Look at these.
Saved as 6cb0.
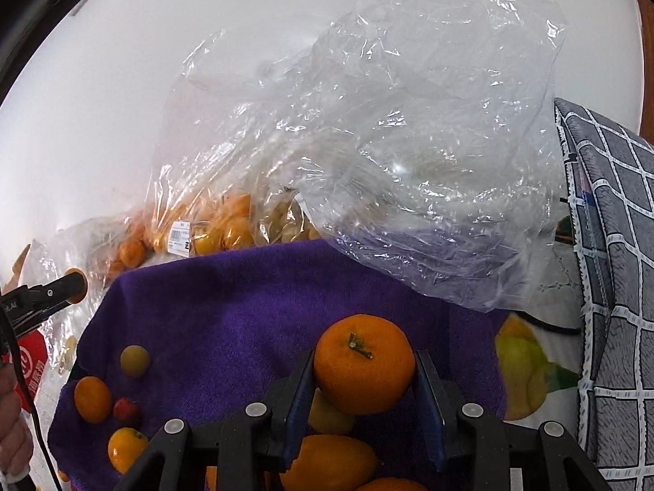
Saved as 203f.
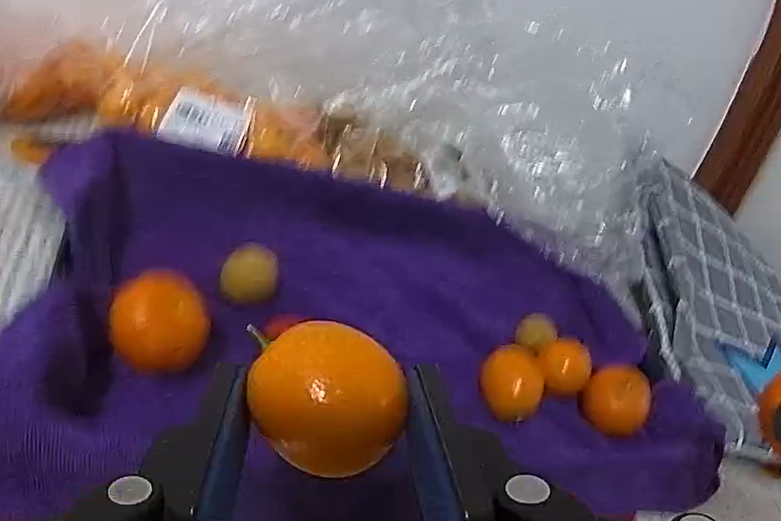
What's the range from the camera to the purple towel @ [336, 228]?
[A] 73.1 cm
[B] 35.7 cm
B
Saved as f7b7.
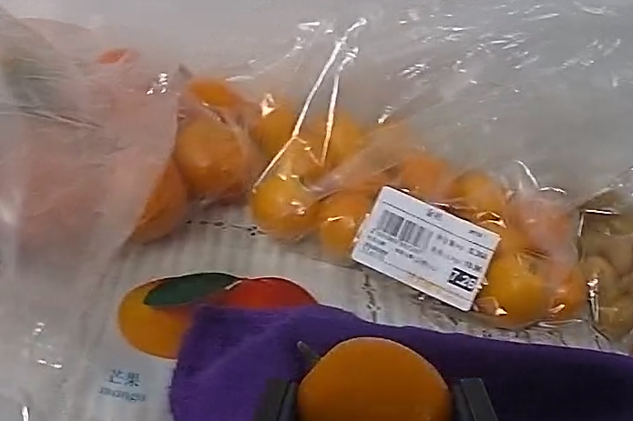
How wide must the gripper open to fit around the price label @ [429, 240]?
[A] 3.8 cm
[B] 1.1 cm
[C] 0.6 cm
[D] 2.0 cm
A
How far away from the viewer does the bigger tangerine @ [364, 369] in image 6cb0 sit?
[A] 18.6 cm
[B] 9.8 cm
B
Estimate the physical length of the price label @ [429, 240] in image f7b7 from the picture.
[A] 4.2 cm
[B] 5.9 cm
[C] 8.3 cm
B
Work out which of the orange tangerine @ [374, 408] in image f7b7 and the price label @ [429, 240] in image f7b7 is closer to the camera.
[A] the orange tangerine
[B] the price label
A
